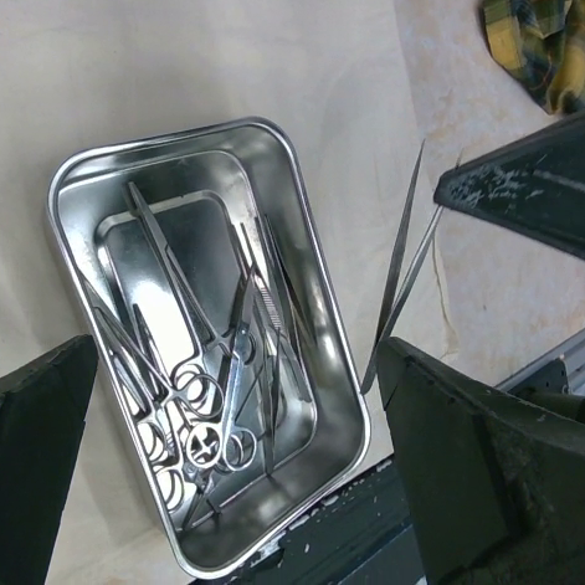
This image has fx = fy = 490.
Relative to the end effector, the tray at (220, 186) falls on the left.
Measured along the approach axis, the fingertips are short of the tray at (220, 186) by 7 inches.
